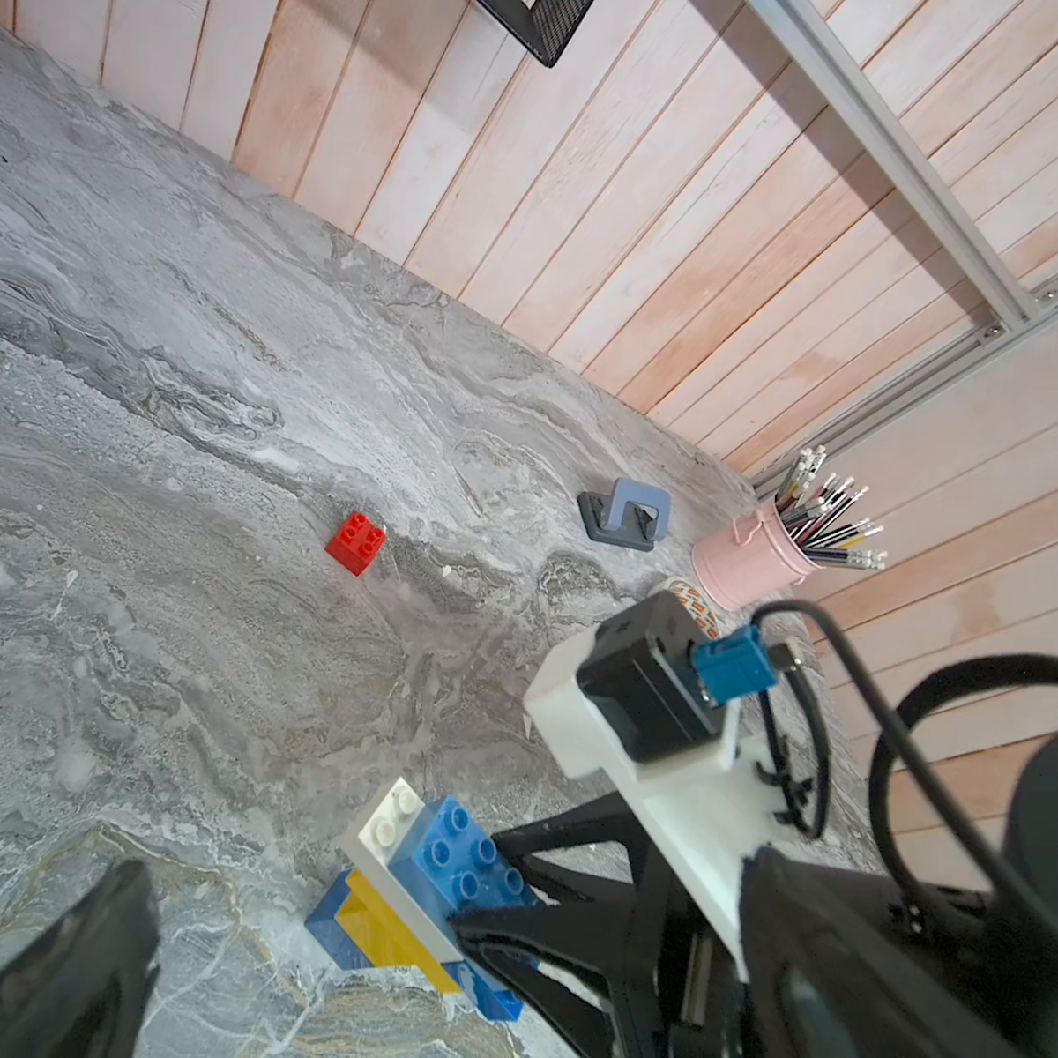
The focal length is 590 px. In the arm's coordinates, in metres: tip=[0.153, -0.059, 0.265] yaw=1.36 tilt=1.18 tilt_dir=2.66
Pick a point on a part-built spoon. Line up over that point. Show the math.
Part-built spoon: at (448, 855)
Where the gripper would land: (142, 962)
Offset right in the image: about 0.076 m
Offset up in the image: about 0.028 m
Image right, in the arm's axes = (cos(yaw), sin(yaw)) = (cos(1.36), sin(1.36)) = (0.209, 0.978)
Image up, in the arm's axes = (-sin(yaw), cos(yaw)) = (-0.978, 0.209)
Move = offset right * image right + offset up * image up = 0.076 * (0.209, 0.978) + 0.028 * (-0.978, 0.209) = (-0.011, 0.080) m
Target = tip + move = (0.153, -0.059) + (-0.011, 0.080) = (0.142, 0.021) m
Length of the move = sqrt((-0.011)^2 + 0.080^2) = 0.081 m
Lined up to begin with (within 0.02 m)? 0.081 >= 0.02, so no
